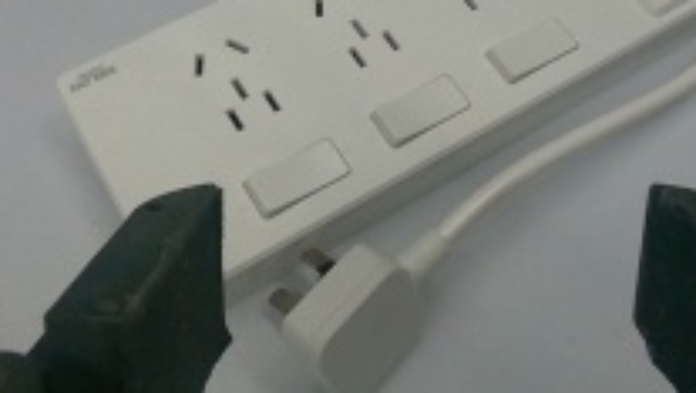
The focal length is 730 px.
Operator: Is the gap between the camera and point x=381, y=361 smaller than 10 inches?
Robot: Yes.
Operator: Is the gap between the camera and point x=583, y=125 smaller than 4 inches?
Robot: No.
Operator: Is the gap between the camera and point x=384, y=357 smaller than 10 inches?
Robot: Yes.
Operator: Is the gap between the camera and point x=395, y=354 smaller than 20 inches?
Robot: Yes.
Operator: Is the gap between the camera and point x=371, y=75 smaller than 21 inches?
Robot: Yes.
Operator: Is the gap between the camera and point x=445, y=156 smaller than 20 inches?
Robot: Yes.
